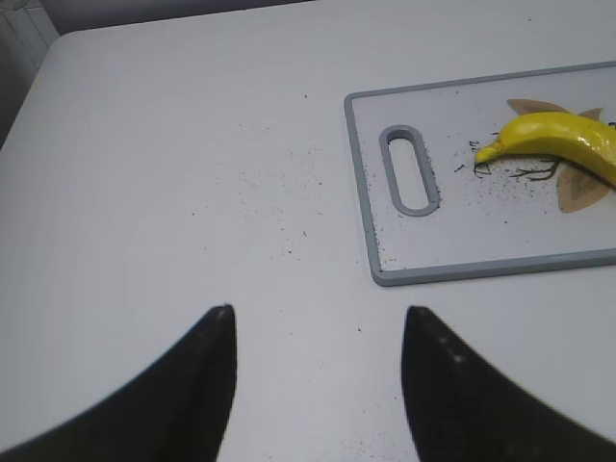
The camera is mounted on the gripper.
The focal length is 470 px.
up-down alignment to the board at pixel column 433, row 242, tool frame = Down 8.0 cm.
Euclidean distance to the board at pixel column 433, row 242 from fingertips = 27.8 cm.
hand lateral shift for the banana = Right 20.7 cm.
